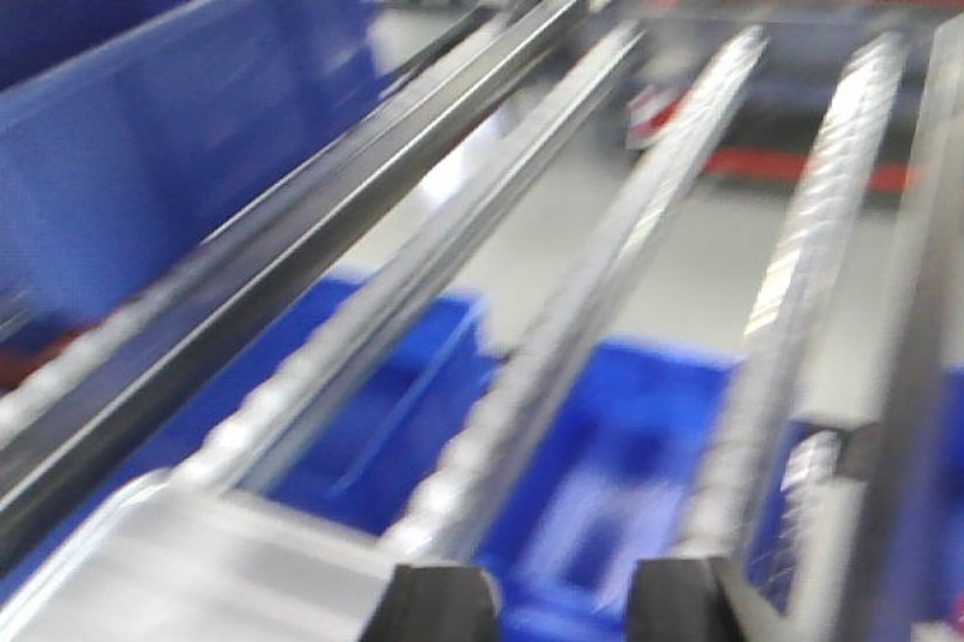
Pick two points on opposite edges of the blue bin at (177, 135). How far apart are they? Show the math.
Actual size ≈ 16.2 cm
Endpoints: (108, 42), (234, 211)
Size in pixels = √((234 - 108)² + (211 - 42)²) = 211 px
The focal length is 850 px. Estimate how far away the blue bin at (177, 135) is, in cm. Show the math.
Distance from the camera = focal length · actual size / size in pixels = 850 · 16.2 / 211 = 65.3 cm
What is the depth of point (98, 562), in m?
0.419
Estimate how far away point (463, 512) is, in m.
0.472
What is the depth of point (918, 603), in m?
0.397
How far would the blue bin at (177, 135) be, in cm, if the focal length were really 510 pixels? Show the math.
Distance from the camera = focal length · actual size / size in pixels = 510 · 16.2 / 211 = 39.2 cm
